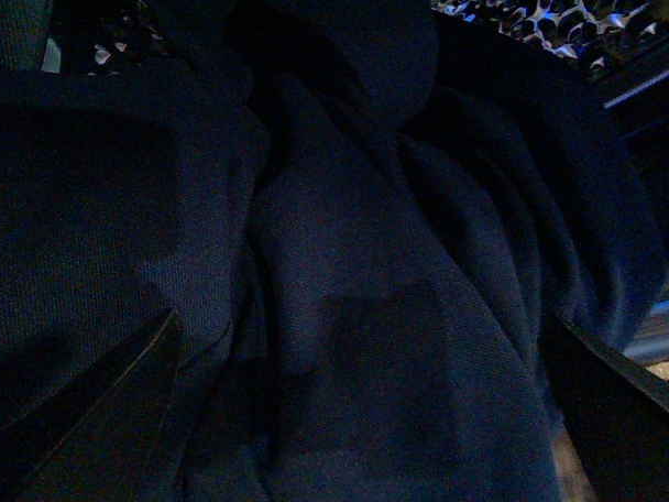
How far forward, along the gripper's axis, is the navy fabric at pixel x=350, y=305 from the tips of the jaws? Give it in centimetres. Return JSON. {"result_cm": 3}
